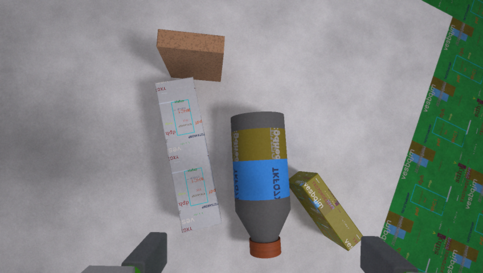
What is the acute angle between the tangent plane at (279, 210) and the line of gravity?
Roughly 68°.
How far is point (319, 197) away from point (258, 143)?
Roughly 7.4 centimeters.
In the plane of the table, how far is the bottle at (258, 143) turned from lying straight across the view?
Roughly 87°.
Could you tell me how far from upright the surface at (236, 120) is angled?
Roughly 31°.
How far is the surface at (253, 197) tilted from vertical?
Roughly 63°.
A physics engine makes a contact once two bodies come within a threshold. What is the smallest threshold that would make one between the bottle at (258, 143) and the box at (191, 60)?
Roughly 4.6 centimeters.
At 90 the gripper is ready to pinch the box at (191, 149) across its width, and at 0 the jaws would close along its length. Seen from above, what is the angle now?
Roughly 77°.
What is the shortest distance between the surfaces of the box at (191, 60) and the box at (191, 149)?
Roughly 1.3 centimeters.
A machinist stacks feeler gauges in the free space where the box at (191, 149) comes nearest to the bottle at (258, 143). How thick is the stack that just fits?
Roughly 1.5 centimeters.
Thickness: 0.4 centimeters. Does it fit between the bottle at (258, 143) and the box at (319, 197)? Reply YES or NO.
YES.
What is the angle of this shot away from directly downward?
Roughly 9°.
